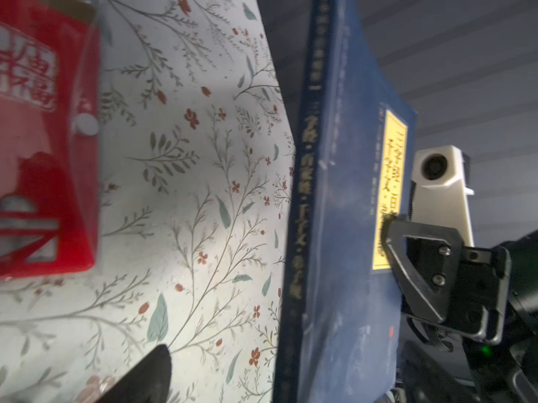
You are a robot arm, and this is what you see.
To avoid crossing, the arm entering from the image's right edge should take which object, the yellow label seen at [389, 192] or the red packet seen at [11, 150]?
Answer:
the yellow label
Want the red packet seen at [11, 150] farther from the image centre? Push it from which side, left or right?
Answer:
right
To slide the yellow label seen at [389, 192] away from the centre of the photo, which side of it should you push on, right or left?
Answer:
left
